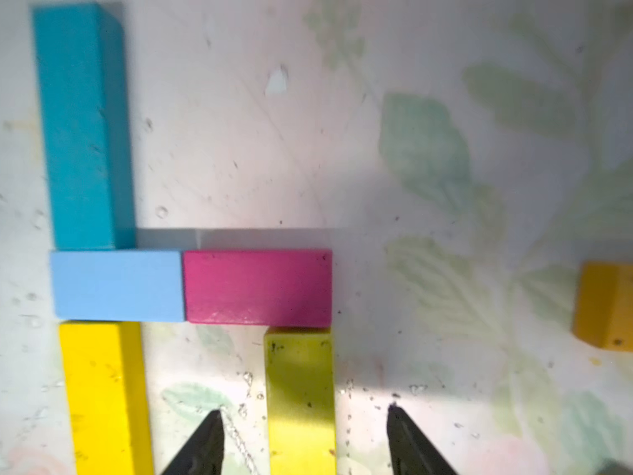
(1) The yellow block seen at x=101, y=347 is how far from the camera (mm)? Spell it out.
Solution: one hundred twenty-two millimetres
(2) Measured side to side, is the light blue block seen at x=118, y=286 larger than 12 millimetres? Yes or no?
Solution: yes
(3) How wide do my fingers need to spread to hold the red block seen at x=251, y=287 (mm)? Spell it out.
Solution: twenty-eight millimetres
